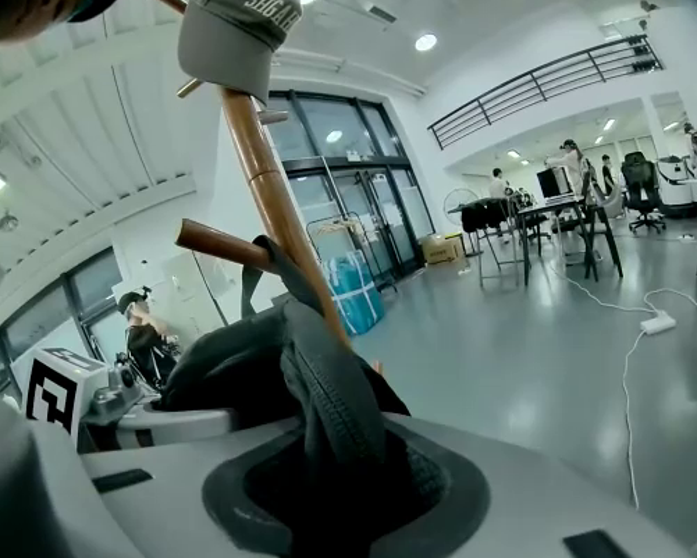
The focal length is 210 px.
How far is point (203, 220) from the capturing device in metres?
2.253

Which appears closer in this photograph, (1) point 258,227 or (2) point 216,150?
(2) point 216,150

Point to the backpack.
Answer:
(324,409)

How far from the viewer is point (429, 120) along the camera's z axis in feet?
16.305

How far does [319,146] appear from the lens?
3.633m

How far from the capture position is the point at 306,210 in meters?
3.311

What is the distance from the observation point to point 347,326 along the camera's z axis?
2315 millimetres

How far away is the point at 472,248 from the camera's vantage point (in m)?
4.240

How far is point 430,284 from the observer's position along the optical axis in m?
3.160

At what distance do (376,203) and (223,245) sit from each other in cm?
431.6

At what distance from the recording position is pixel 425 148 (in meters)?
4.903

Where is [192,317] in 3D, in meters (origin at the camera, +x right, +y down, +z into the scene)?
(-1.500, 0.336, 1.721)

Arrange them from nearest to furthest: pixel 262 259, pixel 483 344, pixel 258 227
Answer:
pixel 262 259, pixel 483 344, pixel 258 227

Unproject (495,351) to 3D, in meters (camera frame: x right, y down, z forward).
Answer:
(0.961, 0.444, 1.141)

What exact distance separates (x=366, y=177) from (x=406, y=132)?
195.8 centimetres

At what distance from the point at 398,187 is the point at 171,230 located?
14.212ft

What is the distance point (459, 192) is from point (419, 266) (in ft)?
6.057

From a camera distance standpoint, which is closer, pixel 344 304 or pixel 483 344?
pixel 483 344
